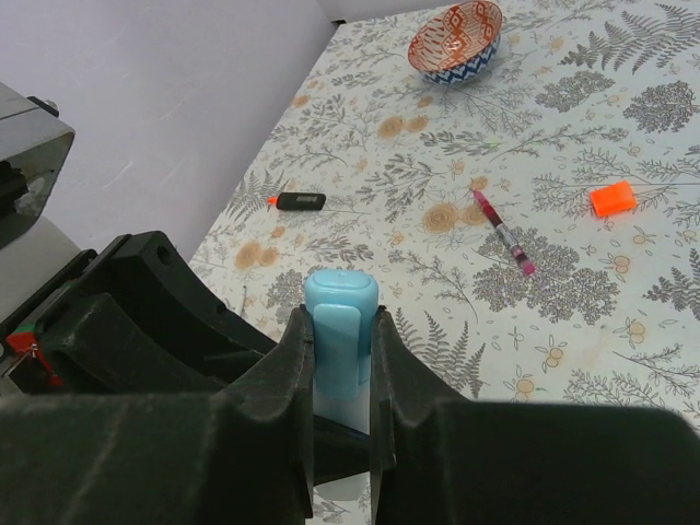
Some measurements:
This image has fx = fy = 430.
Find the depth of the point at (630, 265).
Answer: Its depth is about 35.0 cm.
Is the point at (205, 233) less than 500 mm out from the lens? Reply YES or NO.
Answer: NO
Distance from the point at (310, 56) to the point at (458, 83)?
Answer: That's roughly 36.2 cm.
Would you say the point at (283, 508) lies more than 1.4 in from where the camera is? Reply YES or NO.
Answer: YES
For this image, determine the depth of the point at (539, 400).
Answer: Approximately 34.4 cm.
